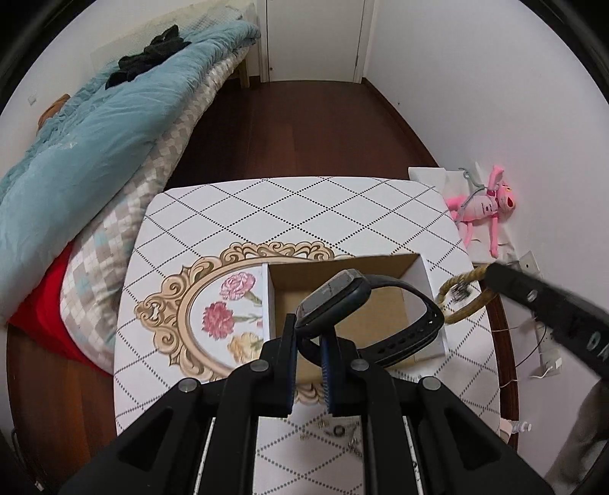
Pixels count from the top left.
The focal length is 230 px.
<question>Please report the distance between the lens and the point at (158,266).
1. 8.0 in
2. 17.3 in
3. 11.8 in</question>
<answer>3</answer>
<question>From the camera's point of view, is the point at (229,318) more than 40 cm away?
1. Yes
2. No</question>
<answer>2</answer>
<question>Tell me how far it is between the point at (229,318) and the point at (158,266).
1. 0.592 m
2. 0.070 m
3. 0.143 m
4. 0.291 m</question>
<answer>3</answer>
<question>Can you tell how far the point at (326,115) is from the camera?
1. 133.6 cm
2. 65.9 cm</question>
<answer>1</answer>
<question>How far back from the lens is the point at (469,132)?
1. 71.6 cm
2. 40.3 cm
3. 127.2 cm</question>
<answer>1</answer>
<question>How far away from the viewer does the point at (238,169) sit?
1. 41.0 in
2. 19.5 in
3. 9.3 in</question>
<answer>1</answer>
